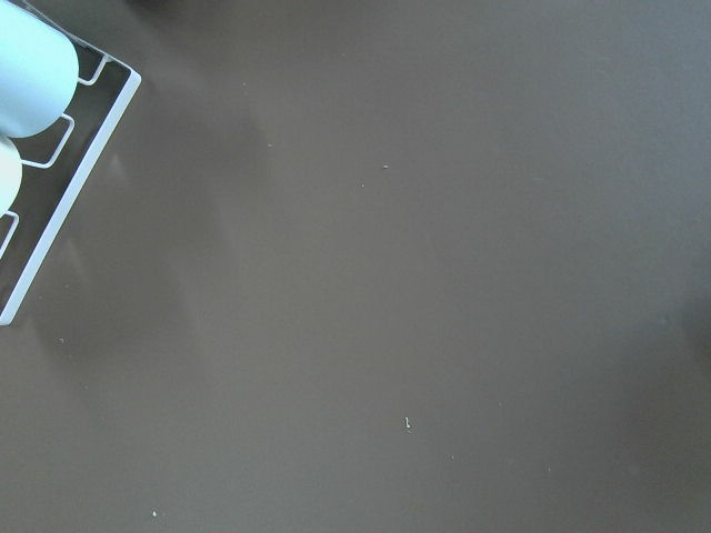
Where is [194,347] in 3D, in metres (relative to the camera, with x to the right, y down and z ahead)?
(-0.123, 0.059, 0.396)

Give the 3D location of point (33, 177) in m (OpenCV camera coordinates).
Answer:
(-0.254, -0.073, 0.406)

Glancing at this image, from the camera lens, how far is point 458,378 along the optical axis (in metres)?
0.38

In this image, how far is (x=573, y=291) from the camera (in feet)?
1.24

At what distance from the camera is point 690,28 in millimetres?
373

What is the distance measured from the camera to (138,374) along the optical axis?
399 millimetres

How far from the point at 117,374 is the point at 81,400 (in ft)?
0.12

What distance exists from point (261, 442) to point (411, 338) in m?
0.14

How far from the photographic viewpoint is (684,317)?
0.37m

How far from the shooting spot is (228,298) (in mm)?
395

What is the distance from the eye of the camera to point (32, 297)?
0.41m

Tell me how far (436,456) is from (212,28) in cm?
36.7

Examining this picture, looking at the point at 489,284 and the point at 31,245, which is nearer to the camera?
the point at 489,284

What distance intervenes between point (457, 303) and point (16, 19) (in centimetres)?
33.0

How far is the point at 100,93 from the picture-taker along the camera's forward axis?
402 mm

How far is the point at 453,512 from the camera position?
1.249ft

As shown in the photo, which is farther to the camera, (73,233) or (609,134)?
(73,233)

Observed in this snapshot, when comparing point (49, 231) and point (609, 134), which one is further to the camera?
point (49, 231)

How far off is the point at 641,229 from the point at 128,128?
393mm

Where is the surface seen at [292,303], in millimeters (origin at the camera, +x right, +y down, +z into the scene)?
(-48, 26, 391)

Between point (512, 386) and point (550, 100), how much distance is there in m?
0.21
